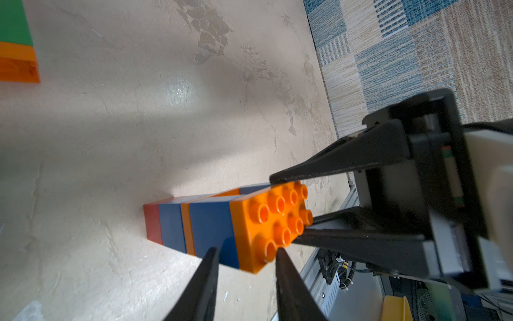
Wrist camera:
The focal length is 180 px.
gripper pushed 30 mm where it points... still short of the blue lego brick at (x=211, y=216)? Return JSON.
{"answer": false}
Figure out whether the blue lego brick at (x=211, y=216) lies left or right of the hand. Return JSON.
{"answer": "left"}
